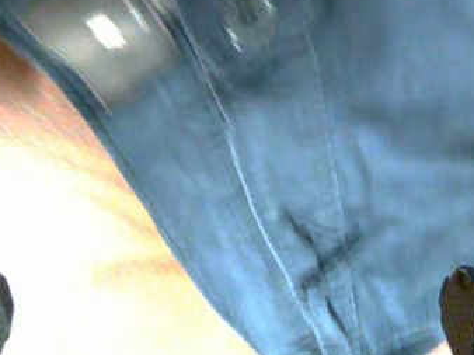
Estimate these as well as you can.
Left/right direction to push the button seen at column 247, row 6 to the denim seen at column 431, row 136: right.
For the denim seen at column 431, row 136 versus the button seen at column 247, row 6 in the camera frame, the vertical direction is down.
